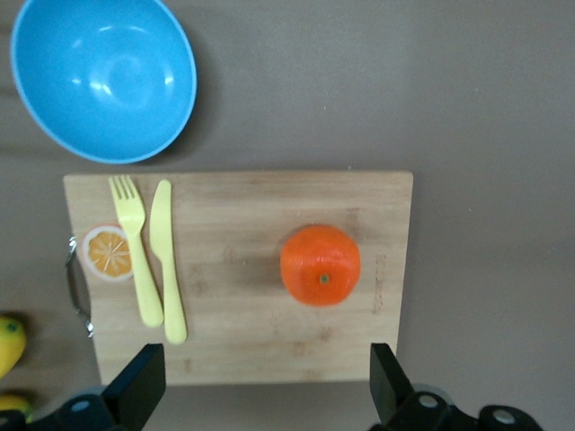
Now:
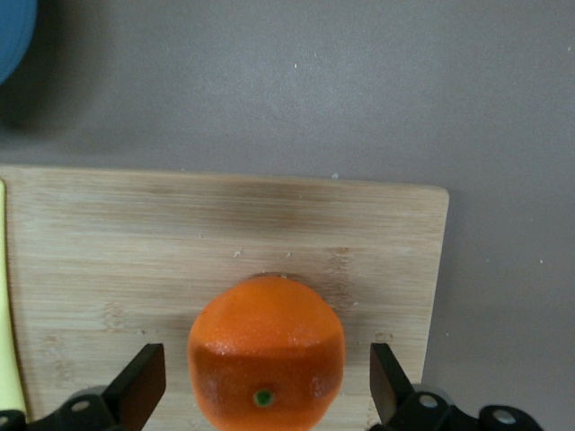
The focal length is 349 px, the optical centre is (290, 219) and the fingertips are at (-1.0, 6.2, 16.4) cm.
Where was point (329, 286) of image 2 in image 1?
[349, 230]
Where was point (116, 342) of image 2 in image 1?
[231, 269]
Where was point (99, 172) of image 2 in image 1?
[221, 174]
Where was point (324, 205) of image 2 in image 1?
[344, 185]
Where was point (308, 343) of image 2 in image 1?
[343, 256]
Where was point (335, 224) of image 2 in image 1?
[351, 195]
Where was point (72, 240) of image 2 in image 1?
[206, 212]
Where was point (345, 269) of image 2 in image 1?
[357, 220]
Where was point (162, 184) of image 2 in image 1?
[255, 178]
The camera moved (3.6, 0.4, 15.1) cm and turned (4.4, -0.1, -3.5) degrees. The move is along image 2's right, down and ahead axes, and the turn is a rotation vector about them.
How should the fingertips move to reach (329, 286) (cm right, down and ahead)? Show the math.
In image 1: (349, 230)
Lens distortion: small
With the camera's turn undone = (349, 230) rotated by (-4.4, 0.1, 3.5) degrees = (348, 261)
Parallax in y = 261 - 286 = -25 px
Pixels from centre = 261 - 219 = 42 px
Depth = (focal length * move down - pixels from centre * move ahead) / parallax = (349 * 0.4 - 42 * 15.1) / (-25) = (139.6 - 634.2) / (-25) = -494.6 / (-25) = 19.8 cm
Right of the camera = (x - centre x) * depth / focal length = (329 - 290) * 19.8 / 349 = 2.2 cm
Down from the camera = (y - centre y) * depth / focal length = (286 - 219) * 19.8 / 349 = 3.8 cm
Offset = (right, down, depth) - fingertips = (2.2, 3.8, 19.8) - (-1.0, 6.2, 16.4) = (3.2, -2.4, 3.4) cm
Would the fingertips close on that exact spot? no
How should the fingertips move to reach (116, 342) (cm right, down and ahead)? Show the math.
In image 1: (231, 269)
Lens distortion: small
With the camera's turn undone = (231, 269) rotated by (-4.4, 0.1, 3.5) degrees = (227, 293)
Parallax in x = 227 - 116 = 111 px
Pixels from centre = 227 - 290 = -63 px
Depth = (focal length * move right - pixels from centre * move ahead) / parallax = (349 * 3.6 - (-63) * 15.1) / 111 = (1256.4 - (-951.3)) / 111 = 2207.7 / 111 = 19.9 cm
Right of the camera = (x - centre x) * depth / focal length = (116 - 290) * 19.9 / 349 = -9.9 cm
Down from the camera = (y - centre y) * depth / focal length = (342 - 219) * 19.9 / 349 = 7.0 cm
Offset = (right, down, depth) - fingertips = (-9.9, 7.0, 19.9) - (-1.0, 6.2, 16.4) = (-8.9, 0.8, 3.5) cm
Would the fingertips close on that exact spot? no
